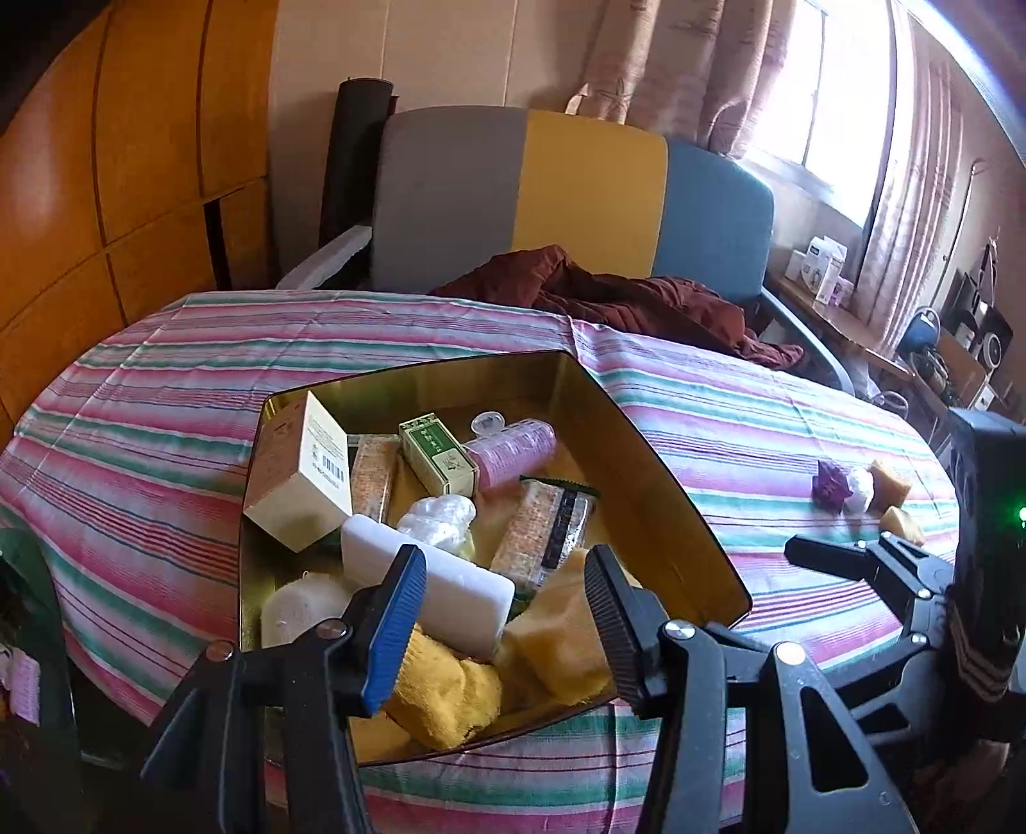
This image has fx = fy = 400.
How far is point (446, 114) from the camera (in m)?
0.74
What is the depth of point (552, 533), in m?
0.25
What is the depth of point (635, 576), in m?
0.26
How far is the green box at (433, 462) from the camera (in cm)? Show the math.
Actual span ≈ 4.0 cm
Edges: (416, 475), (460, 443)
Span in pixels = √((460 − 416)² + (475 − 443)²) = 54 px
Distance from the camera = focal length × actual span / span in pixels = 400 × 4.0 / 54 = 29.6 cm
